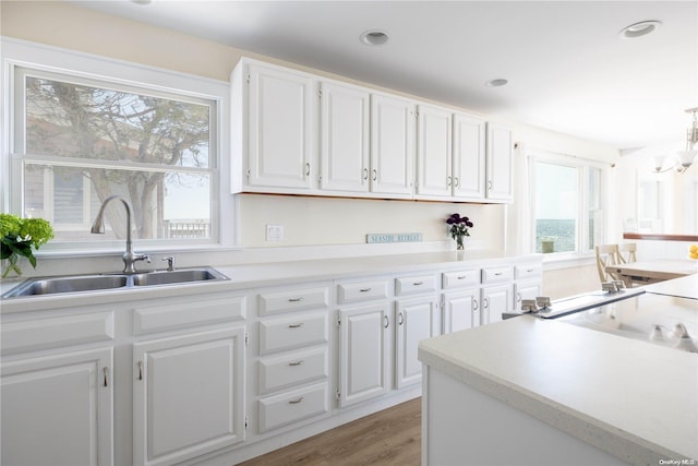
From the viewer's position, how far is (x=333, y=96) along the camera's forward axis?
2.48m

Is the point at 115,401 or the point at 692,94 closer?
the point at 115,401

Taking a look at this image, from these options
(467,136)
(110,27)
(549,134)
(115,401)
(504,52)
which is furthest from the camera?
(549,134)

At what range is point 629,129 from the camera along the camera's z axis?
451 cm

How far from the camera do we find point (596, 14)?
2025 mm

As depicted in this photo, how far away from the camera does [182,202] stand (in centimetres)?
234

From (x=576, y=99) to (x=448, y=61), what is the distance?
5.37ft

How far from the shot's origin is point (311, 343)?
2039 mm

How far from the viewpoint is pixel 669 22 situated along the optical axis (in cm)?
211

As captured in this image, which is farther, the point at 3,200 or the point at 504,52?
the point at 504,52

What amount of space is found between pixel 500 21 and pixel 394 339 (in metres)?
2.05

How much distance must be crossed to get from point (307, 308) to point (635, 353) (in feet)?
4.94

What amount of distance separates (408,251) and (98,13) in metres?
2.72

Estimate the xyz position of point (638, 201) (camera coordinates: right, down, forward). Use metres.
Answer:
(4.90, -0.53, 6.07)

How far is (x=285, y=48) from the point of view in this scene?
2459 mm

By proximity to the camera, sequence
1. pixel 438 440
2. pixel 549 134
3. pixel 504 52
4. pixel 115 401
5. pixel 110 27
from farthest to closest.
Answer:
pixel 549 134
pixel 504 52
pixel 110 27
pixel 115 401
pixel 438 440

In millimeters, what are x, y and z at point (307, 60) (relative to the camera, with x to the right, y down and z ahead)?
(-308, -1265, 2637)

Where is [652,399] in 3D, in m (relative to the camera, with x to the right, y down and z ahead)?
(0.52, 0.28, 0.61)

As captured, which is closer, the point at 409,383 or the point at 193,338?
the point at 193,338

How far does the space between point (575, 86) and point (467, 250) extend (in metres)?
1.71

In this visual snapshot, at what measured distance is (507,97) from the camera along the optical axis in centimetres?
339

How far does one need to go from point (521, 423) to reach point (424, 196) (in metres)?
2.42

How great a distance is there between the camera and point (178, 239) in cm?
231
